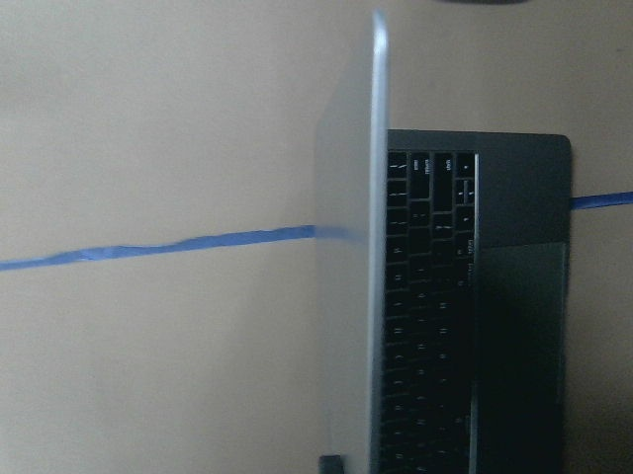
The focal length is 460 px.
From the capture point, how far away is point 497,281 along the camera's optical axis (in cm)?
35.3

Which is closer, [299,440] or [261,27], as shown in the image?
[261,27]

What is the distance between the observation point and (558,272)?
1.189 ft

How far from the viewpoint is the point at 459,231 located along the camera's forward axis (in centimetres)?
34.5

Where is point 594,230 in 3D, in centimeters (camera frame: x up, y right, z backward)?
(0.8, 22.8, -37.6)

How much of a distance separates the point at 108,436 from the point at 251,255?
0.595 ft

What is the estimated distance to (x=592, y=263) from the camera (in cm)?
37.9

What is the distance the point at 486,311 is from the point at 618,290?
0.126m

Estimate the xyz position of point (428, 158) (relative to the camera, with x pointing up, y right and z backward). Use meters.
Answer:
(0.060, 0.083, -0.341)

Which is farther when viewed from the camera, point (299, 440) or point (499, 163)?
point (299, 440)

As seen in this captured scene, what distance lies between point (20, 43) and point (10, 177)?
0.096 meters

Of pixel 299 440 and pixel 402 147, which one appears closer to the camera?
pixel 402 147

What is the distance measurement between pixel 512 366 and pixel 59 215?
14.34 inches

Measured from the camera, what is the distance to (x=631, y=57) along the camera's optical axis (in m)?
0.367

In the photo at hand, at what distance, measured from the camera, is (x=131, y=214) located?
13.57 inches

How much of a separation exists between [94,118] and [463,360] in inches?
13.02

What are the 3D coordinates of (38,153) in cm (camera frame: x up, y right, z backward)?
(6.3, -20.4, -33.5)

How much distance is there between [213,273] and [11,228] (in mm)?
150

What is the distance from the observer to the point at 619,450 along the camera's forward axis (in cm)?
39.5

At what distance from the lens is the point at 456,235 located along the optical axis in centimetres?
34.5

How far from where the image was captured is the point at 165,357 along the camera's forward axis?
35.6 centimetres
